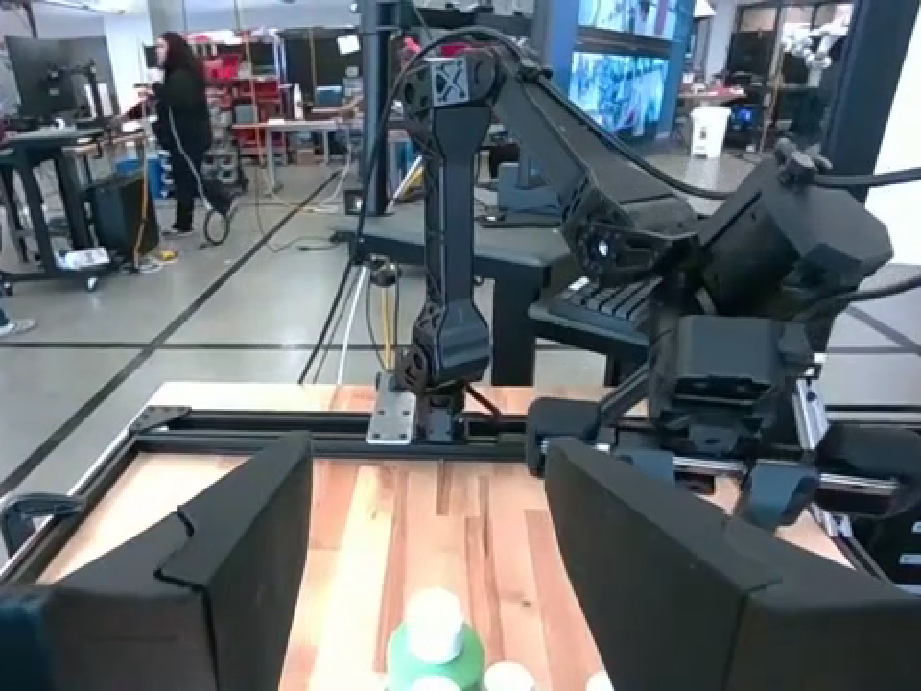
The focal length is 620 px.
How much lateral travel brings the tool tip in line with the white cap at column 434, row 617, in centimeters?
Right: 1.9 cm.
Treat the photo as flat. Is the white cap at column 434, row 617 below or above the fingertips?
Below.
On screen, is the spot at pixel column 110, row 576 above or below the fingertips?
Below.
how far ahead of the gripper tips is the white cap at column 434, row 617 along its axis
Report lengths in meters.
0.141 m.
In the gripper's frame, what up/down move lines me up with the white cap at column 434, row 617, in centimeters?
Down: 16.7 cm.
